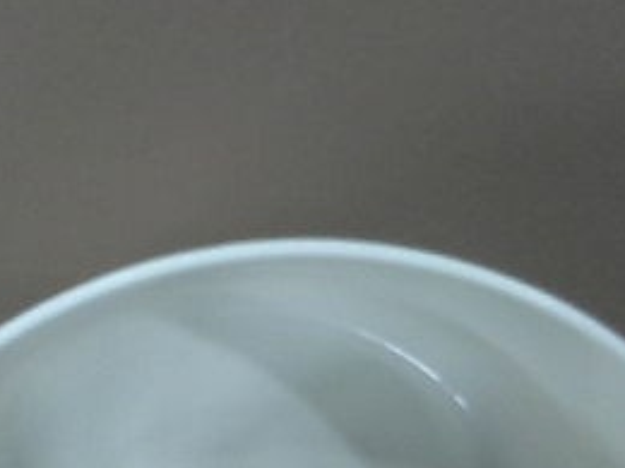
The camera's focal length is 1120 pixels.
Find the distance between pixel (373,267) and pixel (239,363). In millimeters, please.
41 mm
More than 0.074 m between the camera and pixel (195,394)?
Yes
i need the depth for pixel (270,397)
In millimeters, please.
157 mm
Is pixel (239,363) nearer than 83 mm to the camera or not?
No
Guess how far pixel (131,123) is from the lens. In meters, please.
0.153 m
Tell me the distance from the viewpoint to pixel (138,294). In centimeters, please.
15.1 cm
